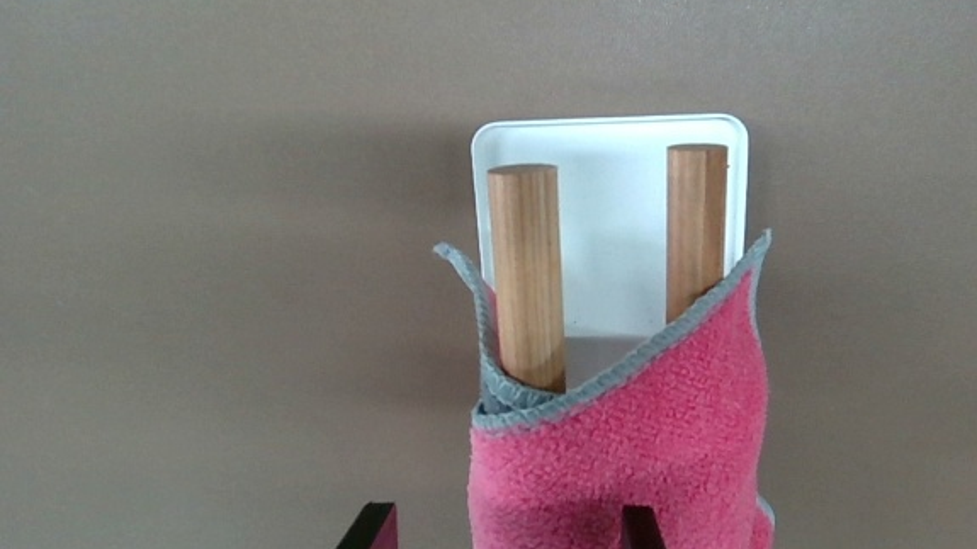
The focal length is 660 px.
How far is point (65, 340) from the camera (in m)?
0.31
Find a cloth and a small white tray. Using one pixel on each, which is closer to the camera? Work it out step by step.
Cloth: pixel (663, 432), depth ≈ 15.7 cm
Small white tray: pixel (609, 160), depth ≈ 25.7 cm
Compare the depths: 15.7 < 25.7
Answer: cloth
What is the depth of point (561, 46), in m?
0.25
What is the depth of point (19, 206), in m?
0.29
